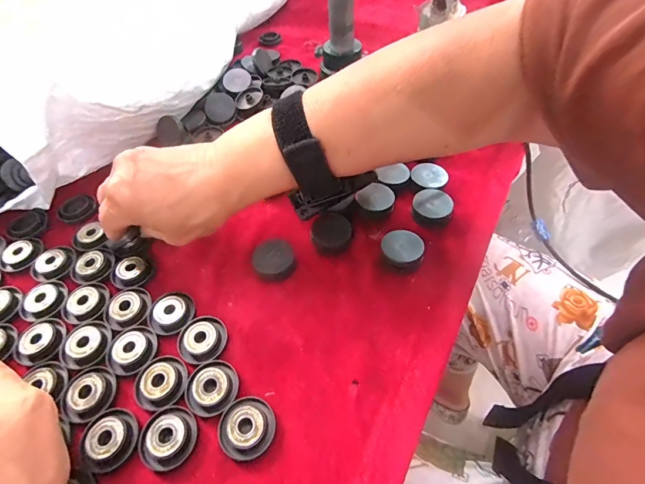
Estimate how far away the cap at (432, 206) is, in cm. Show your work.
Opposite edges: (411, 206), (454, 206)
Actual span ≈ 3.6 cm
Apparent span = 454 − 411 = 43 px
Focal length ≈ 350 px
Distance = focal length × actual span ÷ apparent span = 350 × 3.6 ÷ 43 = 29.3 cm
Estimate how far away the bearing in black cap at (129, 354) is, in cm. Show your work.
Opposite edges: (110, 369), (152, 331)
Actual span ≈ 3.8 cm
Apparent span = √((152 − 110)² + (369 − 331)²) = 57 px
Distance = focal length × actual span ÷ apparent span = 350 × 3.8 ÷ 57 = 23.3 cm
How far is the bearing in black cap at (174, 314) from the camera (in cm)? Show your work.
Opposite edges: (148, 314), (194, 314)
Actual span ≈ 3.3 cm
Apparent span = 194 − 148 = 46 px
Distance = focal length × actual span ÷ apparent span = 350 × 3.3 ÷ 46 = 25.1 cm
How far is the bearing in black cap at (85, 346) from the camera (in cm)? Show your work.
Opposite edges: (60, 346), (107, 346)
Actual span ≈ 3.2 cm
Apparent span = 107 − 60 = 47 px
Distance = focal length × actual span ÷ apparent span = 350 × 3.2 ÷ 47 = 23.8 cm
